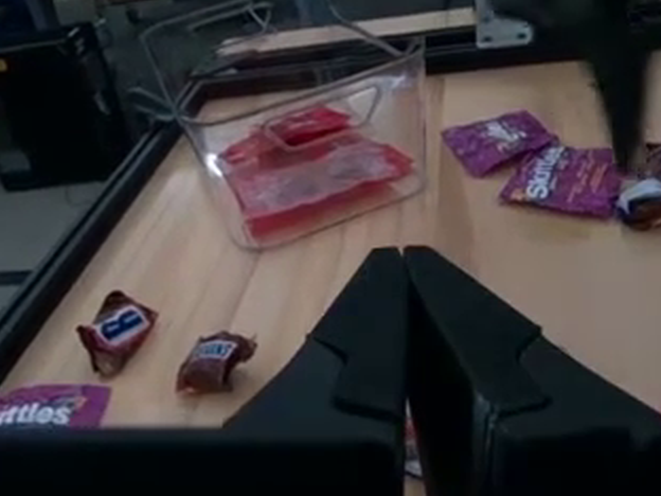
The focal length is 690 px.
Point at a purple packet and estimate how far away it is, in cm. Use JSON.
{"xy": [486, 143], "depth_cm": 52.1}
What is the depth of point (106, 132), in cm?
241.2
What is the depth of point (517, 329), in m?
0.076
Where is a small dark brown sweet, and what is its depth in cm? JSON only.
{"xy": [223, 348], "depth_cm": 35.2}
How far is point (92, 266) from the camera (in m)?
0.489
